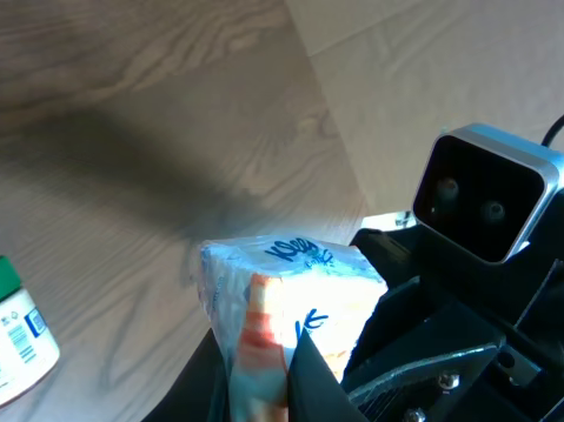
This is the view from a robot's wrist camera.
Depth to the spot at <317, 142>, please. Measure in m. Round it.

approximately 0.79 m

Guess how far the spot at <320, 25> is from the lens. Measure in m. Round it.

approximately 0.78 m

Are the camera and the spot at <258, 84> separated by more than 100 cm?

no

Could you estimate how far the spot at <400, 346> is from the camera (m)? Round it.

approximately 0.13 m

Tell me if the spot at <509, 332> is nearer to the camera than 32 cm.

yes

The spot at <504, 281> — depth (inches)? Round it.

approximately 6 in

